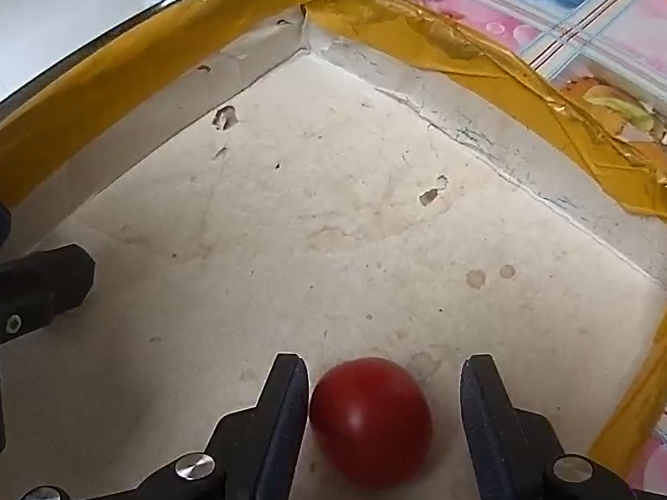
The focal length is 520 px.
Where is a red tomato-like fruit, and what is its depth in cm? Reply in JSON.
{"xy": [371, 422], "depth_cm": 11.3}
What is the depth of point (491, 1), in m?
0.261
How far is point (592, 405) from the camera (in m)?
0.136
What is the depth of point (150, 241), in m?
0.166
